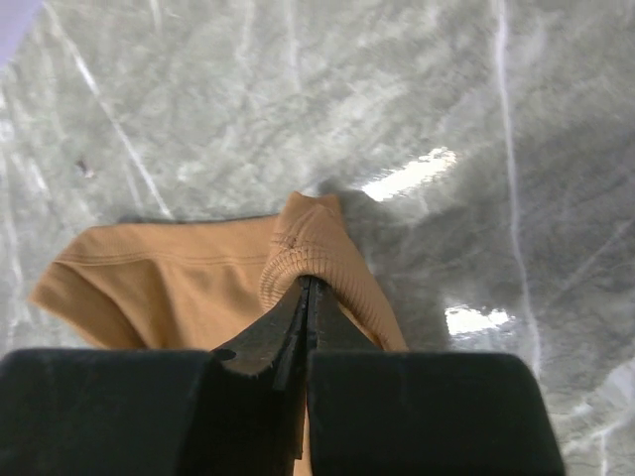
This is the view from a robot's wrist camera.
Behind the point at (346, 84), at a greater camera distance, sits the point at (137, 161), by 0.069 m.
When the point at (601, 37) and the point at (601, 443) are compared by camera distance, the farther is the point at (601, 443).
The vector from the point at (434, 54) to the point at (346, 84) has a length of 0.034 m.
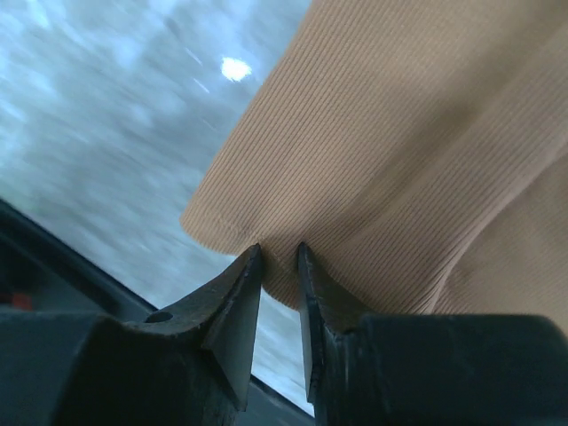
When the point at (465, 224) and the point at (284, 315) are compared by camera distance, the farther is the point at (284, 315).
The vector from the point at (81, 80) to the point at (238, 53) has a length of 0.083 m.
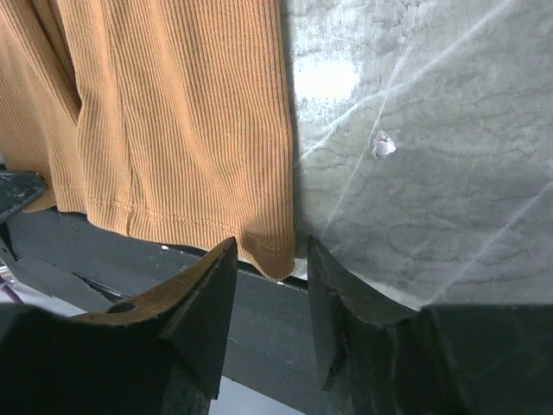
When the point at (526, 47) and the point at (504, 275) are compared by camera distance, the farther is the point at (504, 275).
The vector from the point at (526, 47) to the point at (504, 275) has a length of 0.073 m.
